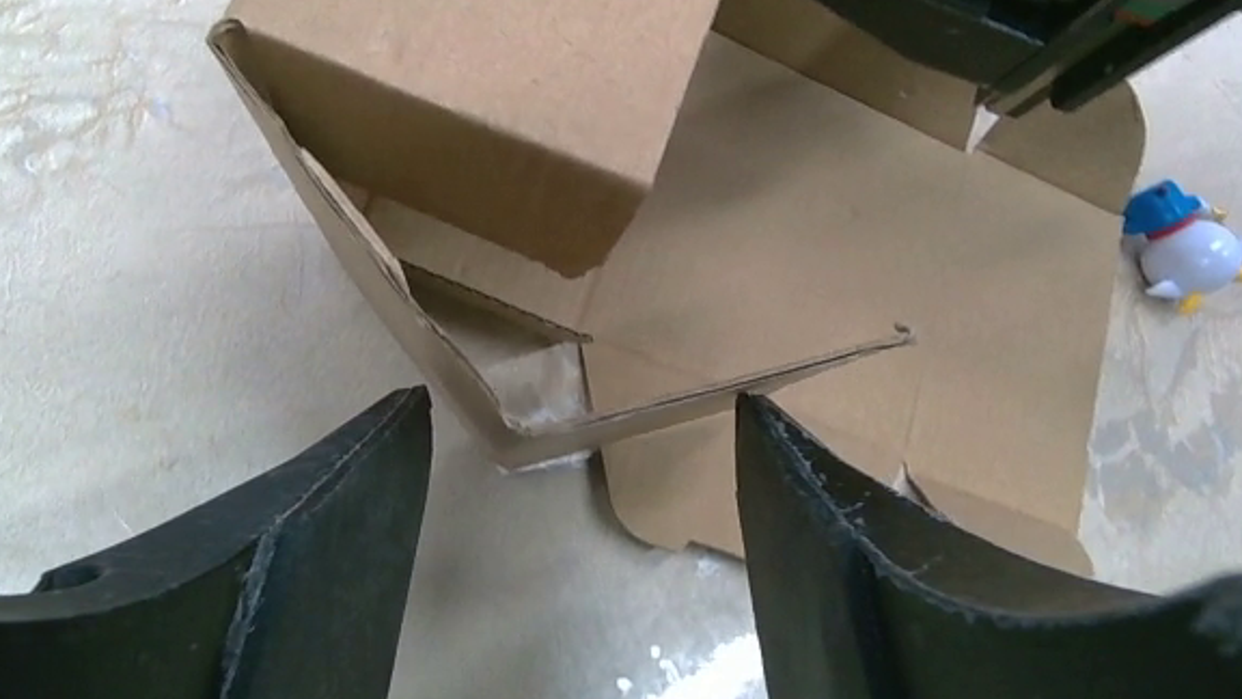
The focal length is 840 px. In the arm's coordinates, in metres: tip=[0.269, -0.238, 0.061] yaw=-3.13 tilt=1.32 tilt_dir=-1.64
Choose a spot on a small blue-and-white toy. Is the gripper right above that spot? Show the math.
Small blue-and-white toy: pixel (1193, 244)
Where the gripper would land: (516, 479)
Offset right in the image ≈ 0.226 m
Offset up in the image ≈ 0.093 m
Image right, in the arm's axes = (cos(yaw), sin(yaw)) = (cos(-3.13), sin(-3.13)) = (-1.000, -0.012)
Image up, in the arm's axes = (-sin(yaw), cos(yaw)) = (0.012, -1.000)
Move = offset right * image right + offset up * image up = 0.226 * (-1.000, -0.012) + 0.093 * (0.012, -1.000) = (-0.225, -0.096) m
New position = tip + move = (0.269, -0.238) + (-0.225, -0.096) = (0.044, -0.334) m
Distance to move = sqrt((-0.225)^2 + (-0.096)^2) = 0.245 m
Lined up (within 0.02 m)? 0.245 >= 0.02, so no
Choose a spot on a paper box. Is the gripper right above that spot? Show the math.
Paper box: pixel (809, 249)
Where the gripper would land: (516, 479)
Offset right in the image ≈ 0.084 m
Offset up in the image ≈ 0.075 m
Image right, in the arm's axes = (cos(yaw), sin(yaw)) = (cos(-3.13), sin(-3.13)) = (-1.000, -0.012)
Image up, in the arm's axes = (-sin(yaw), cos(yaw)) = (0.012, -1.000)
Move = offset right * image right + offset up * image up = 0.084 * (-1.000, -0.012) + 0.075 * (0.012, -1.000) = (-0.083, -0.076) m
New position = tip + move = (0.269, -0.238) + (-0.083, -0.076) = (0.186, -0.314) m
Distance to move = sqrt((-0.083)^2 + (-0.076)^2) = 0.113 m
Lined up (within 0.02 m)? 0.113 >= 0.02, so no
